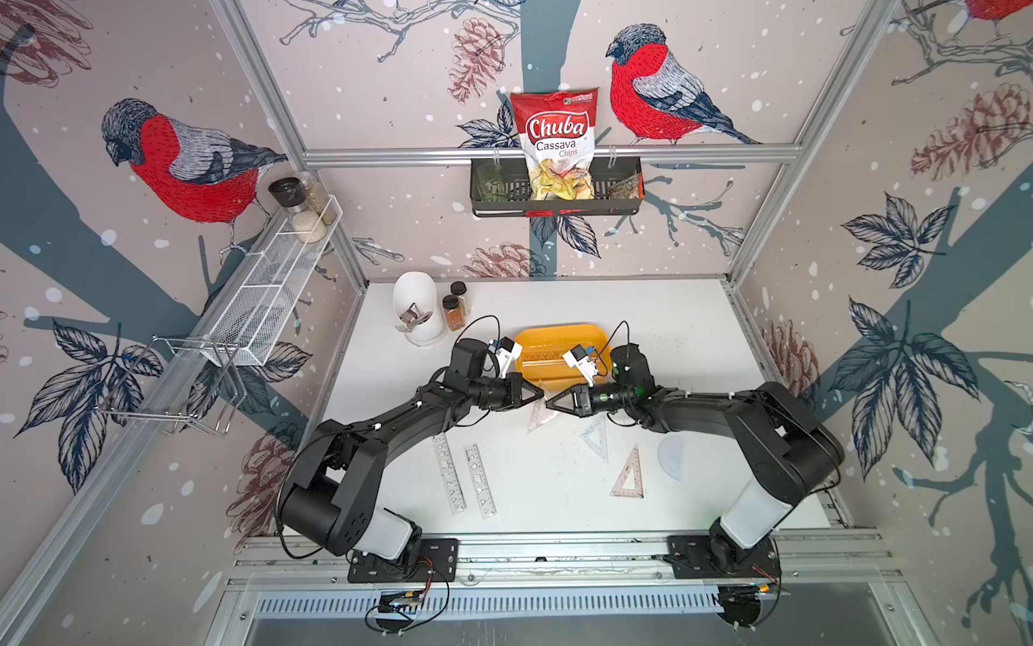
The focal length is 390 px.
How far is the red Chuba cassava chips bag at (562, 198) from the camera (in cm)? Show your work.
Edges: (532, 200), (593, 197)
True size ≈ 14.0 cm
Apparent size = √((593 − 532)² + (200 − 197)²) = 61 px
Depth = focal length × true size / apparent size = 390 × 14.0 / 61 = 89.5 cm
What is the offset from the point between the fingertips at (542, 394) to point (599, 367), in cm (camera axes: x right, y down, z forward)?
11.8, -6.1, -1.5
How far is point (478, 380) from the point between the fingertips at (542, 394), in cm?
15.9
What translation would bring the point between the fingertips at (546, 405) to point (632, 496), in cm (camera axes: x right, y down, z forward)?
18.0, 18.9, -1.2
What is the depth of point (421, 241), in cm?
118.0
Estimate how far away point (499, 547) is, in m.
0.767
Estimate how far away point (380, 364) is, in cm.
104.1
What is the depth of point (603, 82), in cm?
85.9
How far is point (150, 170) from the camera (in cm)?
60.6
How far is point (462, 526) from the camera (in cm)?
80.5
